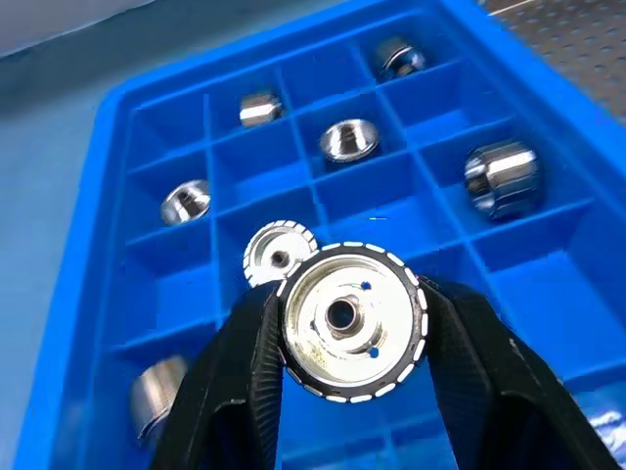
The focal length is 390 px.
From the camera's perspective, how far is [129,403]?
5.92 inches

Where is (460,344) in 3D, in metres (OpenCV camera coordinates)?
(0.028, 0.020, 0.074)

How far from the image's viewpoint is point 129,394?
0.499 feet

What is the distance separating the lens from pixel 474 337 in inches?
2.83

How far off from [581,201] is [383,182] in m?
0.086

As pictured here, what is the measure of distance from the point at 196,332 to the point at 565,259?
16.6 centimetres

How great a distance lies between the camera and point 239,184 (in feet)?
0.778

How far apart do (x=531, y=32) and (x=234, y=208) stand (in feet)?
0.805

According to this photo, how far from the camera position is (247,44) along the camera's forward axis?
23.6cm

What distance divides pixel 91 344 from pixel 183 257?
2.68 inches

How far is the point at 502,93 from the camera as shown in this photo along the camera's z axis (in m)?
0.183

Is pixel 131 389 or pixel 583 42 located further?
pixel 583 42

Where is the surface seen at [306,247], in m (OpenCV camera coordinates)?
(-0.003, 0.004, 0.180)

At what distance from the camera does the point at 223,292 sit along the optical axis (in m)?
0.167

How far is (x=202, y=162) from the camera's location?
0.733 feet

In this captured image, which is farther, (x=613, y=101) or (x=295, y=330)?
(x=613, y=101)

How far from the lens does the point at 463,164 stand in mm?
194

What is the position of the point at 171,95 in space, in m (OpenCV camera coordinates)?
(-0.090, -0.091, 0.242)

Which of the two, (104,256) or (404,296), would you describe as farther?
(104,256)

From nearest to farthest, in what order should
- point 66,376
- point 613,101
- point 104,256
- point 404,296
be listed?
point 404,296 → point 66,376 → point 104,256 → point 613,101

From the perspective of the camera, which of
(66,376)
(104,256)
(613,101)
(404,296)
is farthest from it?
(613,101)

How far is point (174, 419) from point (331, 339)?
0.141ft

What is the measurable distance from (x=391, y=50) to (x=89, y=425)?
0.797ft
